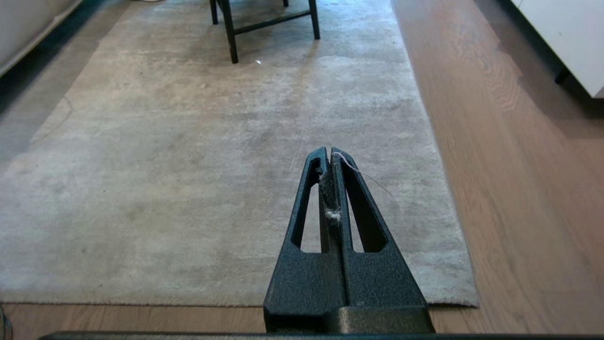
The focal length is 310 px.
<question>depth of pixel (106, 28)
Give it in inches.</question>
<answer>60.9 in</answer>
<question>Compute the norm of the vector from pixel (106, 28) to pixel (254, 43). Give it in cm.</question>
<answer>81.6 cm</answer>
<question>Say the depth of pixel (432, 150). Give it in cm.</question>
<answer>98.5 cm</answer>
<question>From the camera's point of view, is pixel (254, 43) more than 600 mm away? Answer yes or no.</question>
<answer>Yes</answer>
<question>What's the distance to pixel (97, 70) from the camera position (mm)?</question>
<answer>1326 mm</answer>
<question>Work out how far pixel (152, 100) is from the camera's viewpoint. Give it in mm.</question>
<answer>1189 mm</answer>
